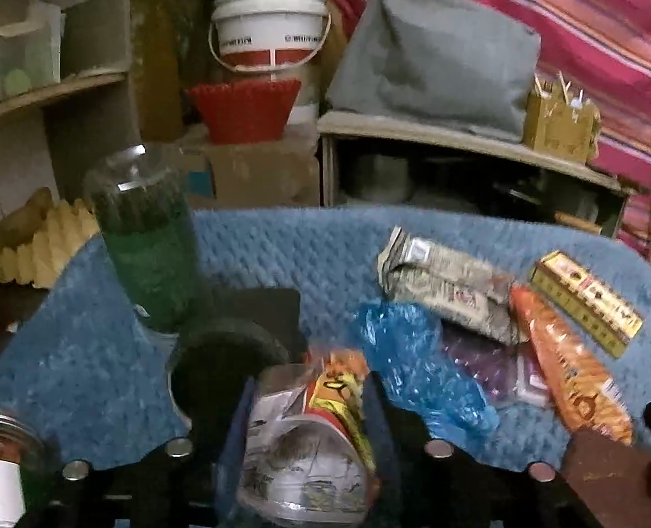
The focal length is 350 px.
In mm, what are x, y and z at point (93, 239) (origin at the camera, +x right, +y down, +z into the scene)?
(-267, -34, 347)

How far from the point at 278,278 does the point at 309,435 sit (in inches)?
7.25

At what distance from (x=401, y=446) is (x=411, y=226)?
0.295 m

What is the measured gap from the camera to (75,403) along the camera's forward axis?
16.9 cm

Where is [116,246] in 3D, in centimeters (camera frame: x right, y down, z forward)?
(-11.3, -1.2, 16.8)

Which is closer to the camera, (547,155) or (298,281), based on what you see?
(298,281)

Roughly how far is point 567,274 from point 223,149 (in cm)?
57.7

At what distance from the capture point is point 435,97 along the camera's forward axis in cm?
70.4

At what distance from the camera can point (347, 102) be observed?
833mm

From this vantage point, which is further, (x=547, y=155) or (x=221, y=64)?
(x=221, y=64)

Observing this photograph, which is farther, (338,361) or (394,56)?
(394,56)

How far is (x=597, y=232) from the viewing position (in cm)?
58.7

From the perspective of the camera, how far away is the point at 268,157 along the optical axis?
23.64 inches

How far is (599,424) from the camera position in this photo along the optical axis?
0.160 meters

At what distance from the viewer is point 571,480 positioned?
124mm

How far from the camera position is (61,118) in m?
0.552

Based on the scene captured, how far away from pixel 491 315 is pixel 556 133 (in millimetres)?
665

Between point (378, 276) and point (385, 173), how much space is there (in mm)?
599

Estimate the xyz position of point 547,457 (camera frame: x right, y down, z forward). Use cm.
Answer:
(13.2, 10.8, 15.2)

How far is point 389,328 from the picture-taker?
0.205 m

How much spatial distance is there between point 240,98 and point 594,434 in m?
0.696

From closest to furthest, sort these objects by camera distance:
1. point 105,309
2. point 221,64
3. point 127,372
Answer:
point 127,372
point 105,309
point 221,64

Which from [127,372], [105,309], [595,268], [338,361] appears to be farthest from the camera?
[595,268]
